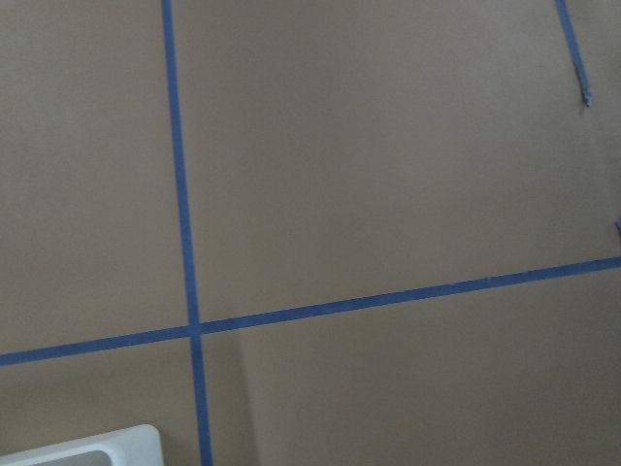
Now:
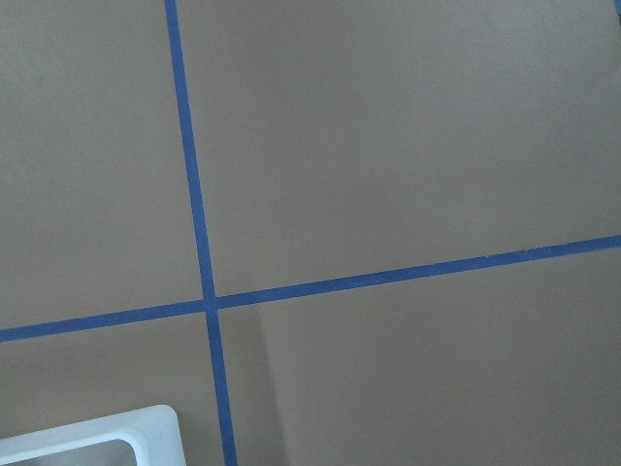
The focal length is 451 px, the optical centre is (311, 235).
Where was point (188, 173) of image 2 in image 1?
[178, 208]
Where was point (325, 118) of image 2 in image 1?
[303, 159]
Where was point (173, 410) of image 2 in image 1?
[155, 428]
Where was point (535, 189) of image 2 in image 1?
[498, 223]
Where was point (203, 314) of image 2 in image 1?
[187, 339]
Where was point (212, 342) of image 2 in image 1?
[195, 365]
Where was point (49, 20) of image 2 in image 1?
[58, 74]
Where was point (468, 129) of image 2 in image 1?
[434, 168]
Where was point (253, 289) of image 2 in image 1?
[235, 316]
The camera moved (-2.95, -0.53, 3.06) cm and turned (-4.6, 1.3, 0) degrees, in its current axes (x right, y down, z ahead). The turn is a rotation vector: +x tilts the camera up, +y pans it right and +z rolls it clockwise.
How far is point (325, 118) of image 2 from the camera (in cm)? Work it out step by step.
Same point in image 1: (303, 159)
Lens distortion: small
Corrected for the turn = (303, 159) rotated by (4.6, -1.3, 0) degrees = (293, 121)
Shift in x = 293 - 325 = -32 px
Pixels from centre = 293 - 311 = -18 px
Depth = (focal length * move right - pixels from centre * move ahead) / shift = (451 * (-2.95) - (-18) * 3.06) / (-32) = (-1330.45 - (-55.08)) / (-32) = -1275.37 / (-32) = 39.9 cm
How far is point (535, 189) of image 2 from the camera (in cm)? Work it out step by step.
Same point in image 1: (498, 223)
Lens distortion: small
Corrected for the turn = (498, 223) rotated by (4.6, -1.3, 0) degrees = (487, 187)
Shift in x = 487 - 535 = -48 px
Pixels from centre = 487 - 311 = 176 px
Depth = (focal length * move right - pixels from centre * move ahead) / shift = (451 * (-2.95) - 176 * 3.06) / (-48) = (-1330.45 - 538.56) / (-48) = -1869.01 / (-48) = 38.9 cm
